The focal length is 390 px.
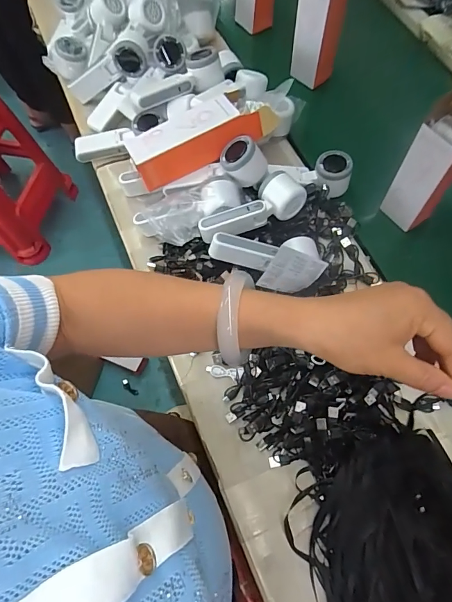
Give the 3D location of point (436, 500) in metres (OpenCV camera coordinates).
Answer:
(0.247, 0.234, 0.448)

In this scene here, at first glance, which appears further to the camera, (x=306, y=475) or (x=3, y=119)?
(x=3, y=119)

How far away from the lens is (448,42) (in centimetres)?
77.2

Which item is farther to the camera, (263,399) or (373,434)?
(263,399)

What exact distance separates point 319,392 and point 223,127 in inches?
15.89

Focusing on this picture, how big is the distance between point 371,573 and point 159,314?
38.6 cm

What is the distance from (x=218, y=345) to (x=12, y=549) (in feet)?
0.568

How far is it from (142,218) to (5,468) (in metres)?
0.460

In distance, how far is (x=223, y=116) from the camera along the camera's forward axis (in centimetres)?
59.0

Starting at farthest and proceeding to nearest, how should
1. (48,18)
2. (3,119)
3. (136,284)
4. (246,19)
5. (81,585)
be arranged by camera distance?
(3,119) > (48,18) > (246,19) > (136,284) > (81,585)

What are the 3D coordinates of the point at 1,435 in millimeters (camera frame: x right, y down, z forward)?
(-115, 69, 202)

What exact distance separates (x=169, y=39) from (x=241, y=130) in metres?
0.222

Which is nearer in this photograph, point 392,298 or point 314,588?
point 392,298

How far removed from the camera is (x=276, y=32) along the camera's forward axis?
50.94 inches

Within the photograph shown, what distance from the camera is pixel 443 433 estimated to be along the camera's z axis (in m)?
0.504

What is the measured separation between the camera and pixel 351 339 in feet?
0.850

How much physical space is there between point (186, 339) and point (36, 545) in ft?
0.543

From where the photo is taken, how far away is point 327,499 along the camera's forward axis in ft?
1.521

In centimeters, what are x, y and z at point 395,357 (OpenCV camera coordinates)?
(11.3, 3.8, 25.7)

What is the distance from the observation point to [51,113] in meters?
1.521

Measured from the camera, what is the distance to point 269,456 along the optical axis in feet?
1.647

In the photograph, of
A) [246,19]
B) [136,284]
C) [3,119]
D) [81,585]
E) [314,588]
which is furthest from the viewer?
[3,119]

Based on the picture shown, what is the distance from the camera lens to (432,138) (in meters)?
0.510
